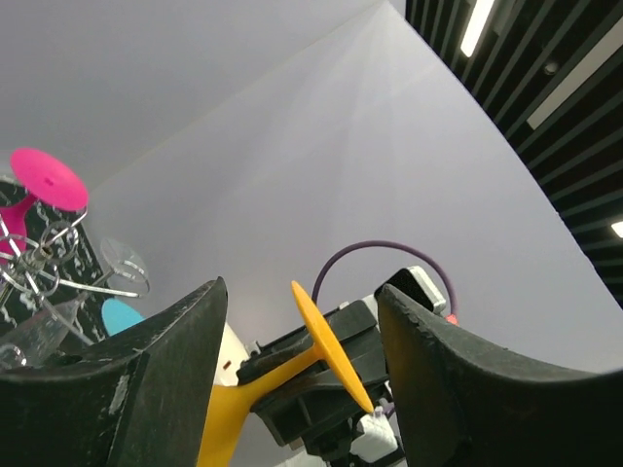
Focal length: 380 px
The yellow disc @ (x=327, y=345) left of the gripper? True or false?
False.
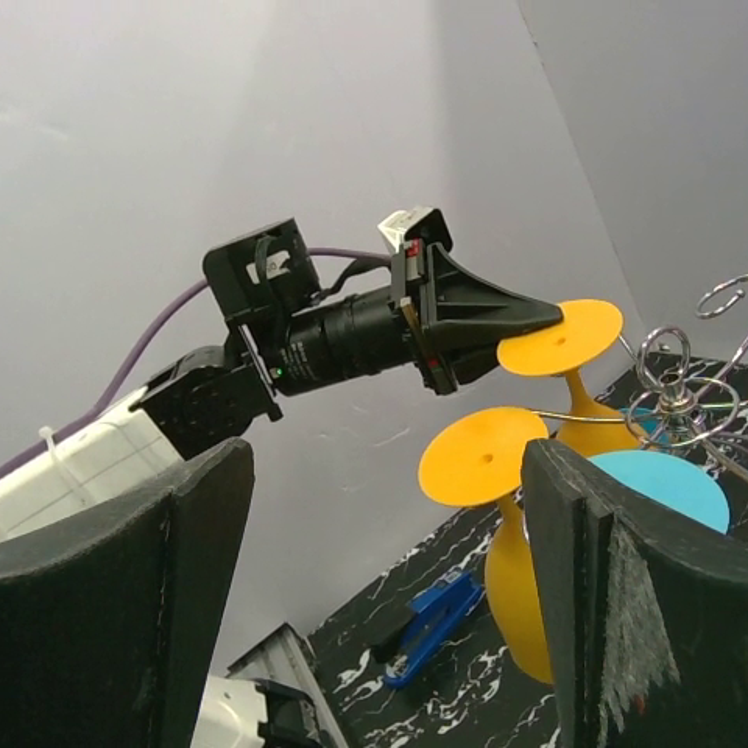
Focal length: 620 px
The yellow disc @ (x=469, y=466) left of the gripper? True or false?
False.
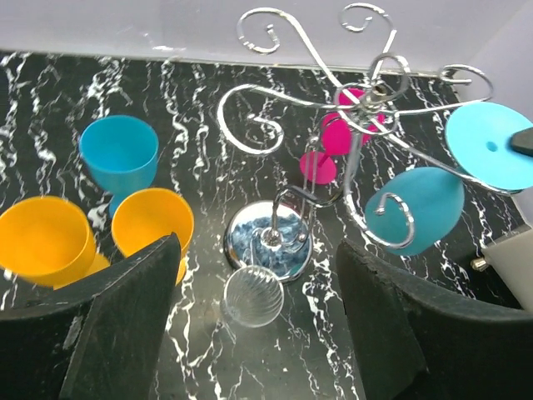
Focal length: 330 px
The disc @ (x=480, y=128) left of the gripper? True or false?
False.
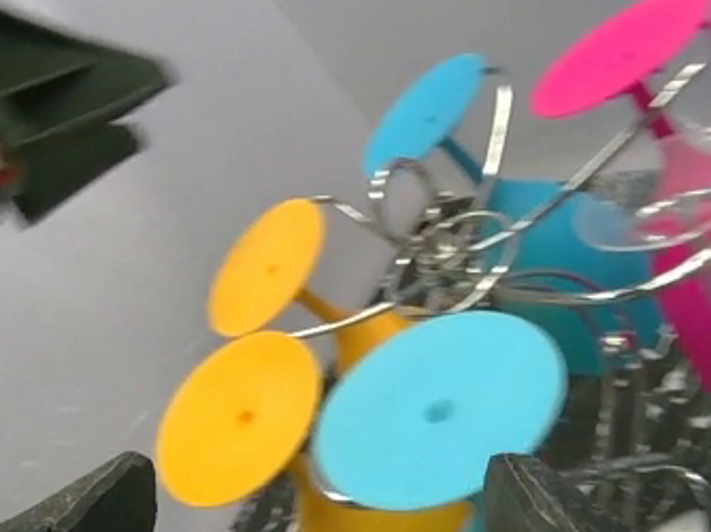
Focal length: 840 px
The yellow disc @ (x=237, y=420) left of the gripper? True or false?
True.
